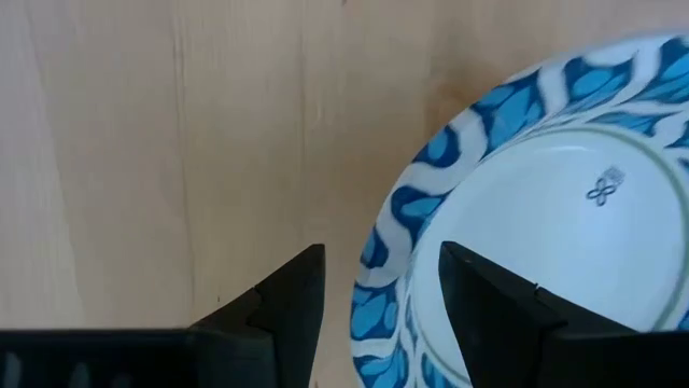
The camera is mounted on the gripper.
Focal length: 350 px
How far away from the viewer does the surface at (582, 56) sit?
=> 0.093 m.
Measure the surface at (256, 95) to the surface at (582, 56), straight line.
=> 0.104 m.
How much further from the lens than the surface at (292, 17) is the surface at (335, 251)?
=> 0.028 m.
How far does the camera sit from the surface at (256, 95)?
=> 0.130 m.
What's the depth of the surface at (364, 70) in this frame?
=> 0.131 m.
Tell me the distance from the camera to the surface at (292, 60).
=> 0.128 m.
Tell me the distance between the surface at (93, 260) and the surface at (364, 70).
=> 0.134 m.
